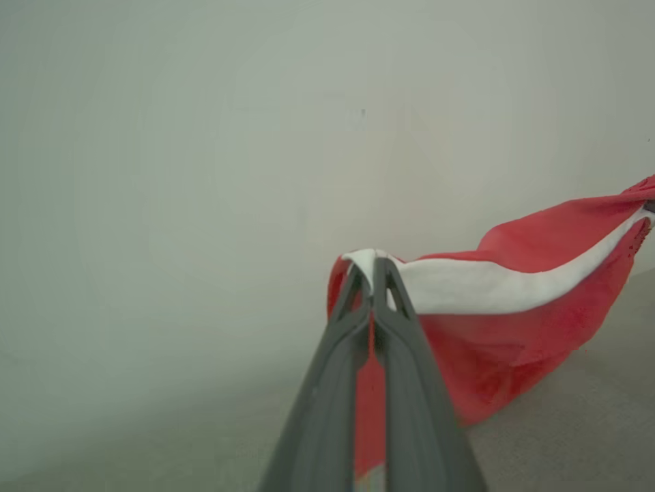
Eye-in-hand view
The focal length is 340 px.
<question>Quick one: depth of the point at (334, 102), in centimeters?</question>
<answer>34.4 cm</answer>
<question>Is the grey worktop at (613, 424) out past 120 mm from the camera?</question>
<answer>yes</answer>
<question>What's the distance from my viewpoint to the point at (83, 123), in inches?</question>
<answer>11.3 in</answer>
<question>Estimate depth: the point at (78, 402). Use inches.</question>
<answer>14.3 in</answer>
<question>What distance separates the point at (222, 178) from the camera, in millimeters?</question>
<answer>336 mm</answer>
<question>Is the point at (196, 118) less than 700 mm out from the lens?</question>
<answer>yes</answer>
